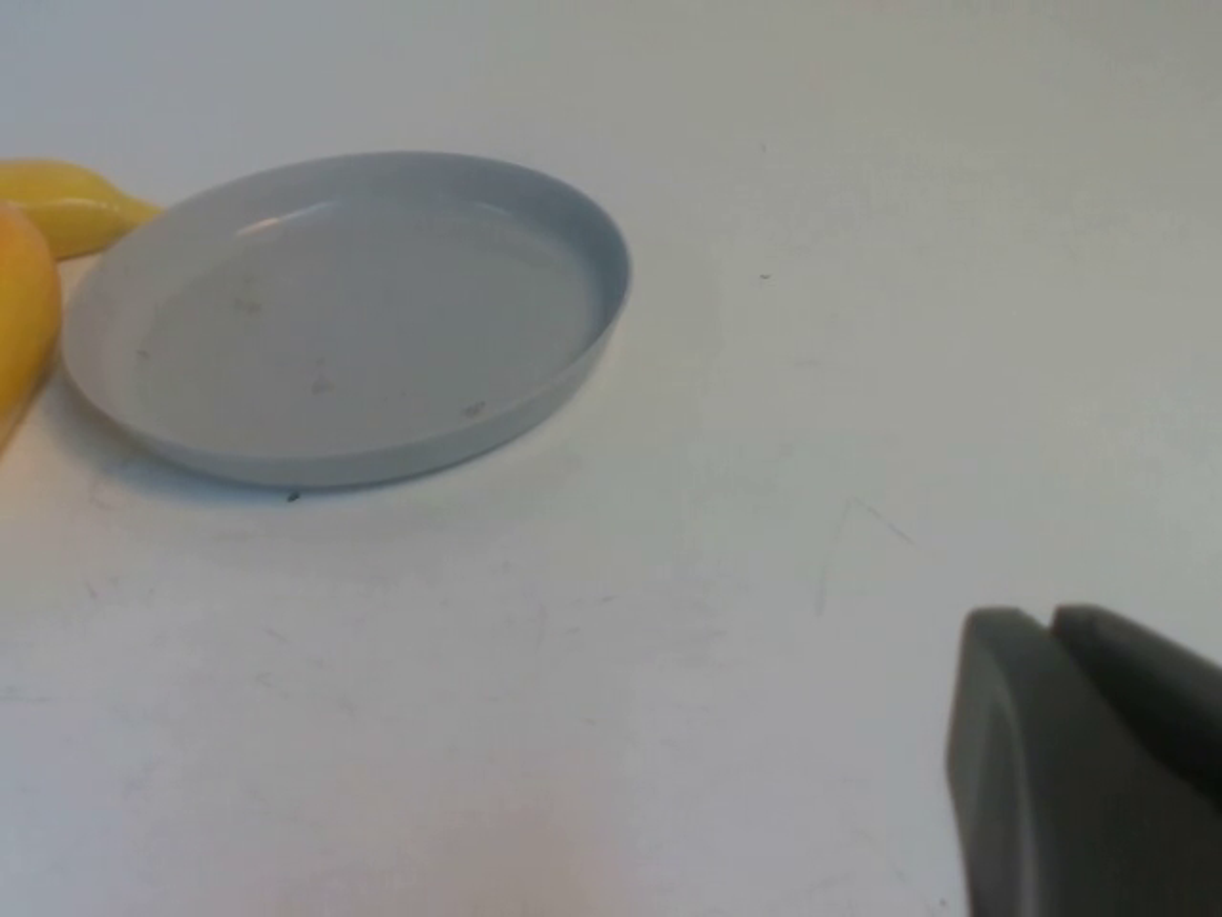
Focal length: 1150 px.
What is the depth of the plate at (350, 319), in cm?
38.5
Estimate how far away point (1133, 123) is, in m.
0.536
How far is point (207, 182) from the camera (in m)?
0.510
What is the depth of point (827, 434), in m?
0.370
